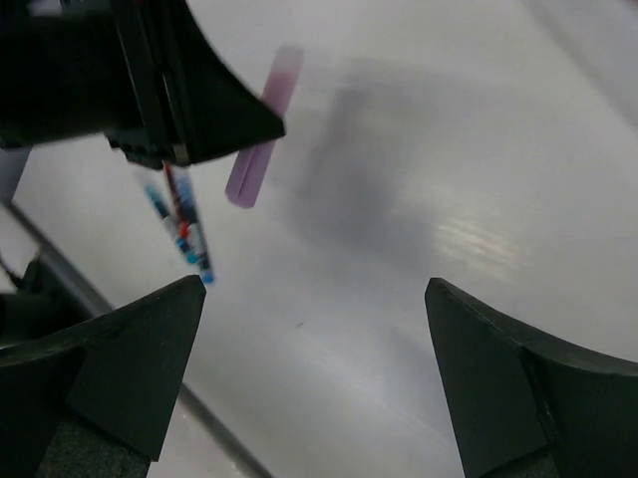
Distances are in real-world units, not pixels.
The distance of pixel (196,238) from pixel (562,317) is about 0.296 m.
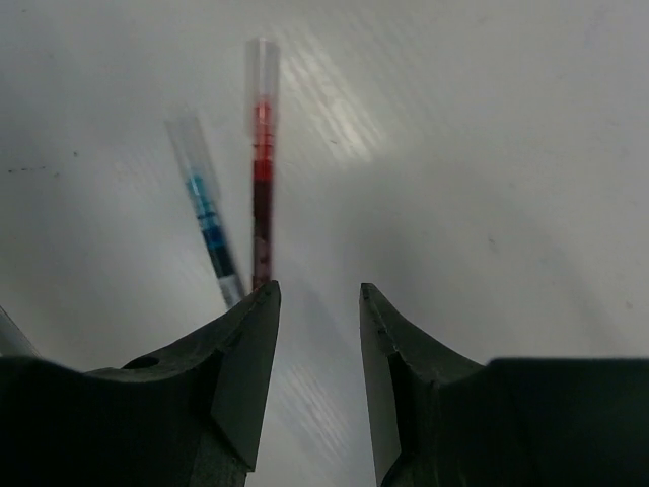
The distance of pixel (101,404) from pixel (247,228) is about 0.161 m.
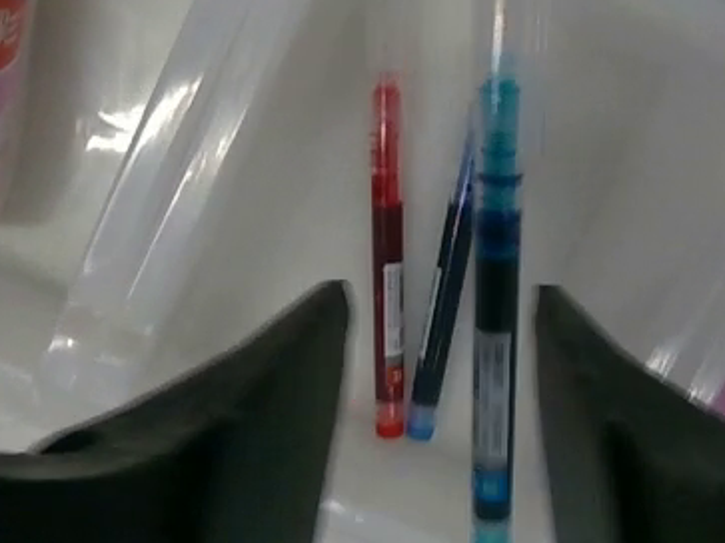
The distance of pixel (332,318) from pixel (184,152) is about 0.062 m.
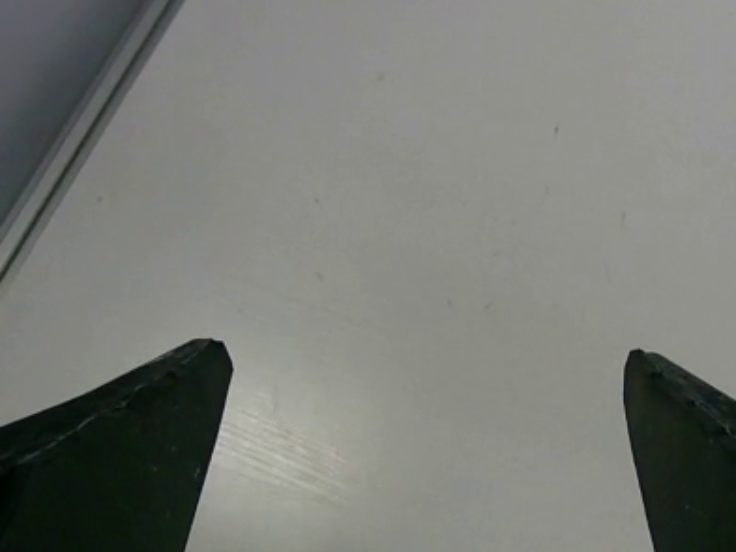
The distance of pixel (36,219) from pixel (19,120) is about 0.068 m.
